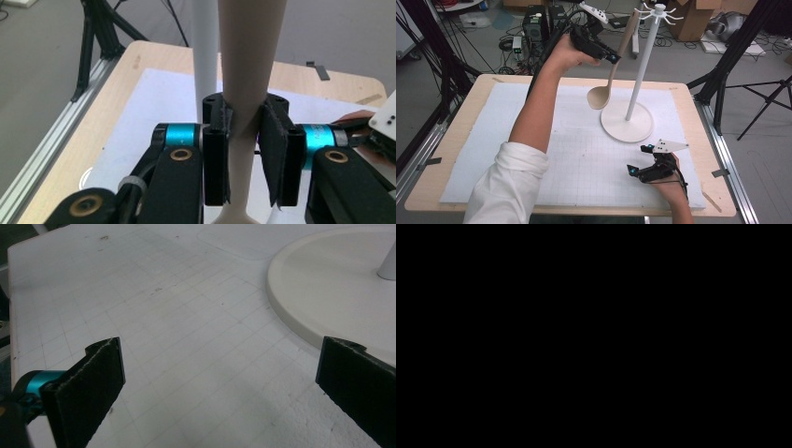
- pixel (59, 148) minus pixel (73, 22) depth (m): -0.53
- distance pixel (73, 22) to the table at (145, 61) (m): 1.37
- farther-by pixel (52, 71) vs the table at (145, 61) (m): 0.84
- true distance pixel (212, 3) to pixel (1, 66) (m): 1.69
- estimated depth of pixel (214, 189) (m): 0.08
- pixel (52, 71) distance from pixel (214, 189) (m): 1.57
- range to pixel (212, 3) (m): 0.15
